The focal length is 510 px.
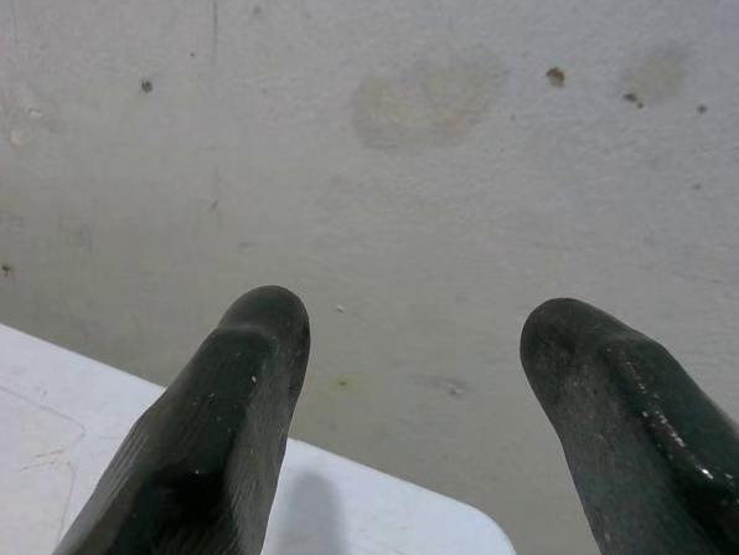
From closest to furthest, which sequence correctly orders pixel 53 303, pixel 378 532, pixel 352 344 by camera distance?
pixel 378 532, pixel 352 344, pixel 53 303

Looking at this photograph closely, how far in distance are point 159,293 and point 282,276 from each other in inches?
4.58

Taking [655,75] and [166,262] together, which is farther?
[166,262]

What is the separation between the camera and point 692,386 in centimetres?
6.6

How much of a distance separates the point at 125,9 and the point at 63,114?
0.097 metres

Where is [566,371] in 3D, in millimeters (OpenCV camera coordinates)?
(33, 16, 84)

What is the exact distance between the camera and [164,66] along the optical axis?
1.008ft

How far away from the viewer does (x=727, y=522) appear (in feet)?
0.174

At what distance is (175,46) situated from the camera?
299 mm

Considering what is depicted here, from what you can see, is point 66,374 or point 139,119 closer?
point 66,374

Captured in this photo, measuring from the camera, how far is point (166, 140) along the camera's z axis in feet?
1.079

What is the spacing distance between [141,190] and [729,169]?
0.347 m

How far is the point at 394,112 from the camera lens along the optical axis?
0.878 ft

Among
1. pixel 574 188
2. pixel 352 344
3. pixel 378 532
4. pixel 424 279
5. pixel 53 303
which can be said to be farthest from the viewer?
pixel 53 303

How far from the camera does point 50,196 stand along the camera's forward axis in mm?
393

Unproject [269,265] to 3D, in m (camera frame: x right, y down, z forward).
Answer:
(-0.066, -0.008, 0.339)

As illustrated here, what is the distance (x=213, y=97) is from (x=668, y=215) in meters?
0.257

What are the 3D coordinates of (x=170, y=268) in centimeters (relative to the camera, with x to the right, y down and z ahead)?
(-14.6, -0.6, 37.5)

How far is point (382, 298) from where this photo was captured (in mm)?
317

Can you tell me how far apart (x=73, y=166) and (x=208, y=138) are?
0.417 ft

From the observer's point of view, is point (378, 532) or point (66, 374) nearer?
point (378, 532)

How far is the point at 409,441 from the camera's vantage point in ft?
1.174

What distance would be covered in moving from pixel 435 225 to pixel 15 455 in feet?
0.713
